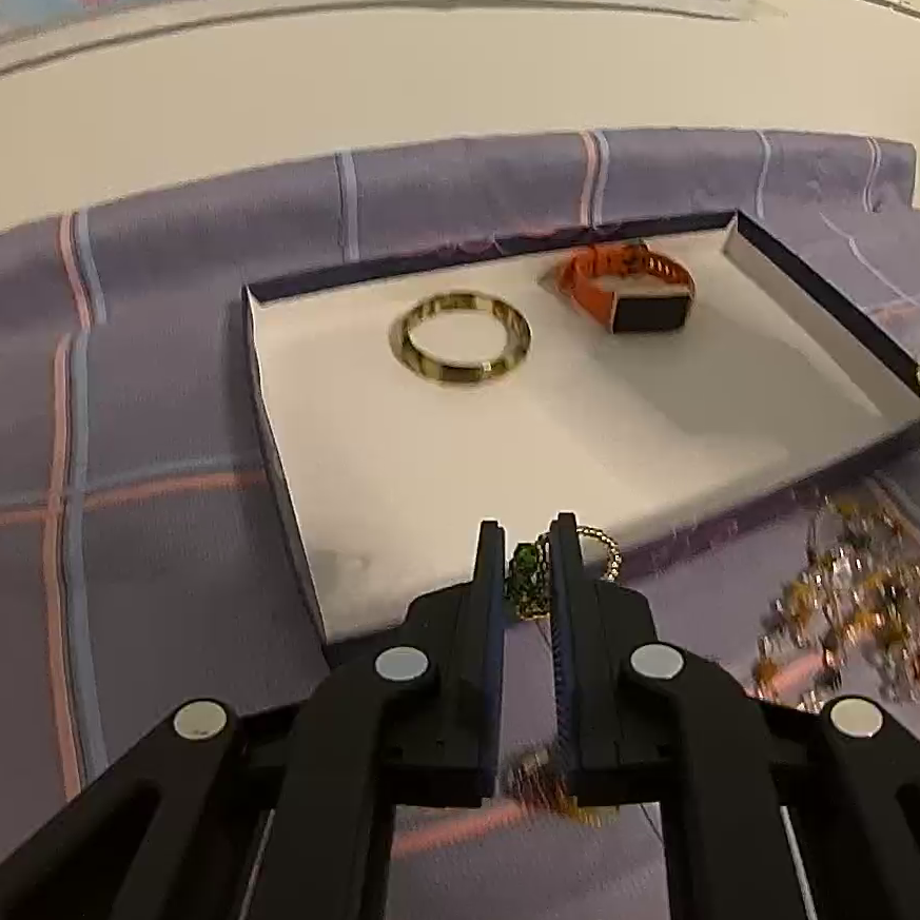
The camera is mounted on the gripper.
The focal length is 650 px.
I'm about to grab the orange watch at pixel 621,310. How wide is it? 76 millimeters
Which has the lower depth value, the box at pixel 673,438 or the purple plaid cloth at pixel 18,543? The purple plaid cloth
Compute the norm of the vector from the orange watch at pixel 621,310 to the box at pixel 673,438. 75 millimeters
